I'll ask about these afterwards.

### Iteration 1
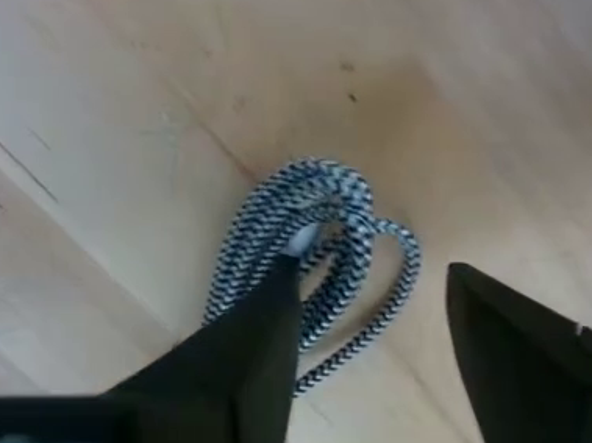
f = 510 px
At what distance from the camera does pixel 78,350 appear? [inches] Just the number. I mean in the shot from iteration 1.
5.8

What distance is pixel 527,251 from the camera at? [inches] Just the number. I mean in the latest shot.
4.5


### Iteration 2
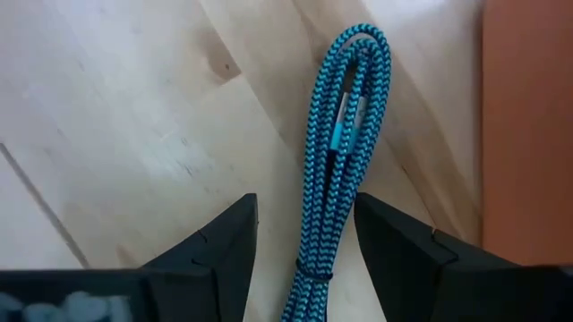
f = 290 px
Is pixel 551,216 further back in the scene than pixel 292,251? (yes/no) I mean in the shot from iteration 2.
No.

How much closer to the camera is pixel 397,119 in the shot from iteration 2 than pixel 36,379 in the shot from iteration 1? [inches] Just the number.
1.4


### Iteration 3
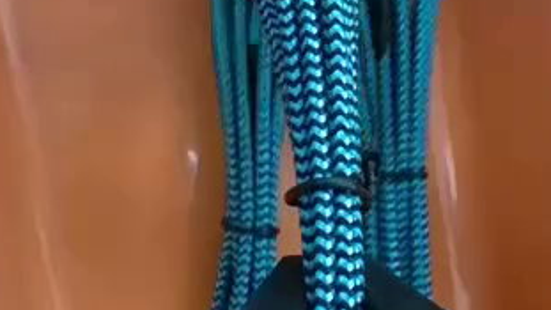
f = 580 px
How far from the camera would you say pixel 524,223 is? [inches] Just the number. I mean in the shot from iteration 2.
3.8

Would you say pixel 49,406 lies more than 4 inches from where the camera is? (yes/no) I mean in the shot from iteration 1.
No.

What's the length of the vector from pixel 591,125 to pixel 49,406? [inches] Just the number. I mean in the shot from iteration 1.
4.2

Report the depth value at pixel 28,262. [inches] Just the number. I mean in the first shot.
5.4

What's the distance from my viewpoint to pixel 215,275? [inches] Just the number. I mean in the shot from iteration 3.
5.8

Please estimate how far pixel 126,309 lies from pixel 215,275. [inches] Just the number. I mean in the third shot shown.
0.9

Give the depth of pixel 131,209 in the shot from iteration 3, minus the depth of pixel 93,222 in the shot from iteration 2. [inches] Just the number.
1.5

